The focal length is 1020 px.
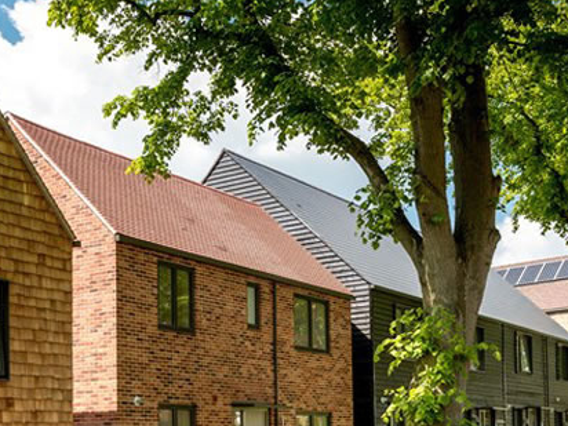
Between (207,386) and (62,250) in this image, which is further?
(207,386)

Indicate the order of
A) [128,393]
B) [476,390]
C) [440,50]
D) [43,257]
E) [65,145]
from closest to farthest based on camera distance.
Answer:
[440,50]
[43,257]
[128,393]
[65,145]
[476,390]

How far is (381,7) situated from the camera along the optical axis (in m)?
13.7

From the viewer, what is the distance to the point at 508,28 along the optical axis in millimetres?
14114

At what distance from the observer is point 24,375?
15.4 metres

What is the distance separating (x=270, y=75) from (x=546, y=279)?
40.9 meters

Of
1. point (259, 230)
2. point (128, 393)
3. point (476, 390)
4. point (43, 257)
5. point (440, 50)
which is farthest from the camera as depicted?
point (476, 390)

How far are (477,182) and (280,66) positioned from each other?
307cm

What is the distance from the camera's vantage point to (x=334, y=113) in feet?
49.3

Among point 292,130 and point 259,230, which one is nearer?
point 292,130

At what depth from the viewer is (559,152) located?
23.7m

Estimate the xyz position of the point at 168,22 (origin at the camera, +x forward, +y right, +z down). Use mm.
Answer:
(14723, -1666, -2736)

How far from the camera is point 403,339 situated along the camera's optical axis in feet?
41.7

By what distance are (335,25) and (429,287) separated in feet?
11.8

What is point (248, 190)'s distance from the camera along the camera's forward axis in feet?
108

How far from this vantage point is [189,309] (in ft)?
74.5

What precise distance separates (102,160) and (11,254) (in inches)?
404

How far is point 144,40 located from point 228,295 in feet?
33.7

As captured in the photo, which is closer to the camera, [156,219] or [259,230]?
[156,219]

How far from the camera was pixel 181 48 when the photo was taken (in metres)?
14.5

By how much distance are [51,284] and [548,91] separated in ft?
37.7

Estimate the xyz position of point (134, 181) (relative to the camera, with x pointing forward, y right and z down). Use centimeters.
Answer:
(2576, -381, -82)

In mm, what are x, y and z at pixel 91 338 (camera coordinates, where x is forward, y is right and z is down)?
(20459, -3933, 2568)
